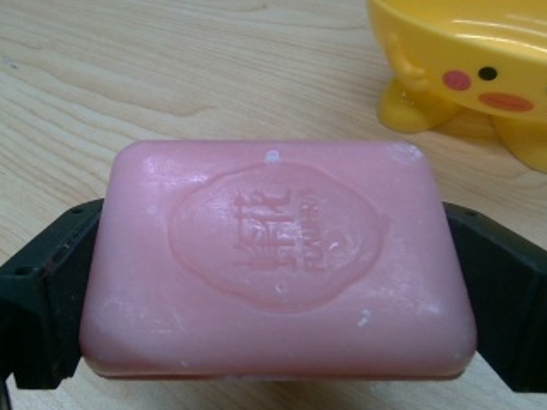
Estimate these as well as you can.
In the photo, the yellow oval dish @ (498, 57) appears, relative to the pink soap bar, more to the right.
The answer for where the yellow oval dish @ (498, 57) is vertically in the image relative to the pink soap bar is up.
Distance to the camera of the yellow oval dish @ (498, 57), compared with the pink soap bar: farther.
